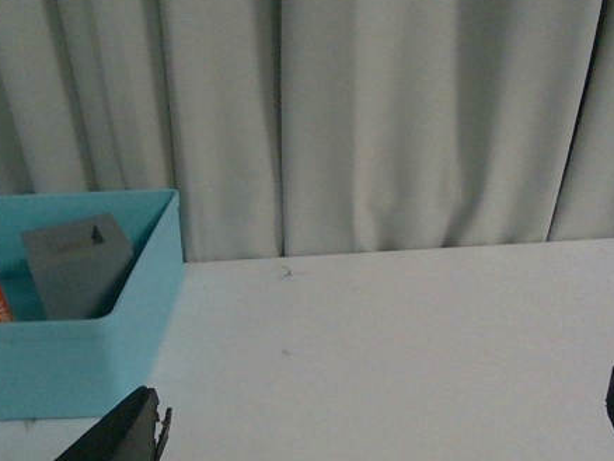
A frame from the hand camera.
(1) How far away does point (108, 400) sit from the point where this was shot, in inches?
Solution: 17.2 inches.
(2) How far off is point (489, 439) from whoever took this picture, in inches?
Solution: 16.4 inches.
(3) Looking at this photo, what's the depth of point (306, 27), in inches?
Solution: 20.4 inches.
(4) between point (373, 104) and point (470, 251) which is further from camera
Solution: Point (470, 251).
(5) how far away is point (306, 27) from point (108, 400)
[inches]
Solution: 14.4 inches.
